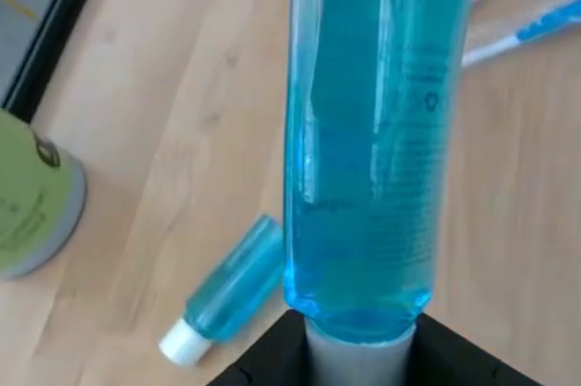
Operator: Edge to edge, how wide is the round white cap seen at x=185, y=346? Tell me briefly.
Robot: The round white cap seen at x=185, y=346 has a width of 0.022m.
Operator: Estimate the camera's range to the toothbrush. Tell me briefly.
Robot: From the viewpoint of this photo, the toothbrush is 0.230m away.
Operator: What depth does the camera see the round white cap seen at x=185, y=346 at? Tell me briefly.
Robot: The estimated depth of the round white cap seen at x=185, y=346 from the camera is 0.229m.
